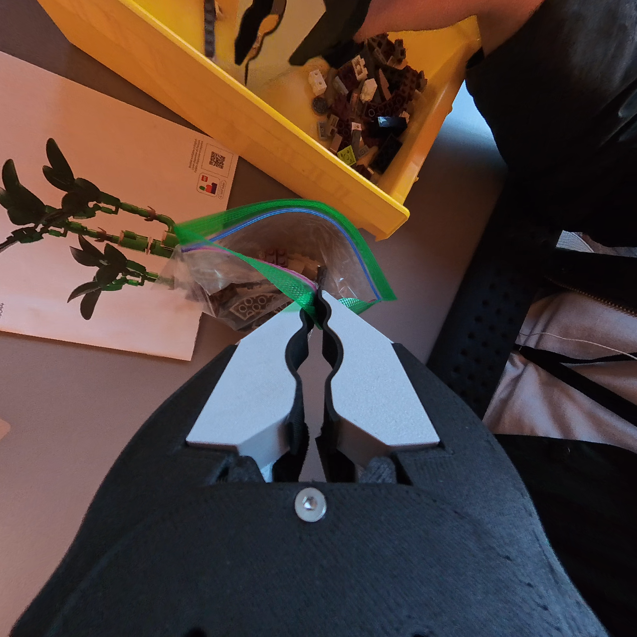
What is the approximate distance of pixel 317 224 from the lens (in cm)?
15.4

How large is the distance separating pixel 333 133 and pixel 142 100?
16.2 cm

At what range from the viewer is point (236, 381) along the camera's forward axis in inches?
3.20

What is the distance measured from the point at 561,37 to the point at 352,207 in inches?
7.30

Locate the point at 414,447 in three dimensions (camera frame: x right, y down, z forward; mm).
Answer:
(23, 31, 64)

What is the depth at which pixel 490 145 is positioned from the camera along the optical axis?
323 mm

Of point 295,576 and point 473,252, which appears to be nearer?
point 295,576

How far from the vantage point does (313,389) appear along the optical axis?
0.281m

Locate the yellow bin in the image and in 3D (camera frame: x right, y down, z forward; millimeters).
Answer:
(213, 100), at (-68, -141, 172)

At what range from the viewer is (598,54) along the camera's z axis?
197 millimetres

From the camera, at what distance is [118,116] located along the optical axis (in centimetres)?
21.3

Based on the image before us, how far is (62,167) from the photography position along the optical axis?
0.672 ft

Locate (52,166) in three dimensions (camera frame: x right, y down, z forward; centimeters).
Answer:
(-20.2, -11.6, 20.3)

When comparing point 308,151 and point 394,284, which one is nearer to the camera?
point 308,151

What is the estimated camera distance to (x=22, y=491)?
213 millimetres

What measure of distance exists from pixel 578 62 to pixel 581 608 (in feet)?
1.060

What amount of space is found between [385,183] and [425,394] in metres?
0.237

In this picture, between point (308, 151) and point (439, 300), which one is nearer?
point (308, 151)
